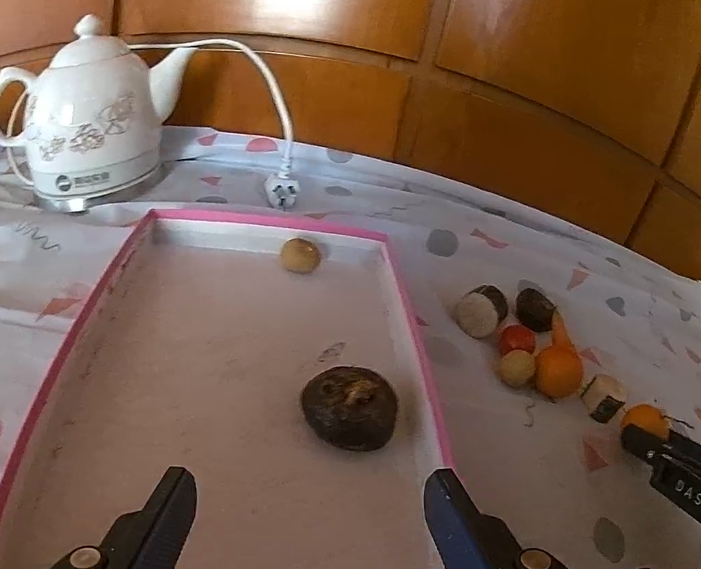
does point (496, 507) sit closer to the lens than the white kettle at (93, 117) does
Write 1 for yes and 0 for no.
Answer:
1
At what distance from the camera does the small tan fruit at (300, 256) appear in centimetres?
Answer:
30.2
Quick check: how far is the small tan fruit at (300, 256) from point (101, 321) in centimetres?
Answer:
14.4
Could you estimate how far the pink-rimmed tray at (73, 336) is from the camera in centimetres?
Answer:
18.3
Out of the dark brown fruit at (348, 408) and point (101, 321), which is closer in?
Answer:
dark brown fruit at (348, 408)
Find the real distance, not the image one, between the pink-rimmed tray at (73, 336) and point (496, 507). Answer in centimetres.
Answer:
24.2
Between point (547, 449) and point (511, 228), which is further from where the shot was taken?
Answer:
point (511, 228)
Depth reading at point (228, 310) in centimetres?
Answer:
26.4
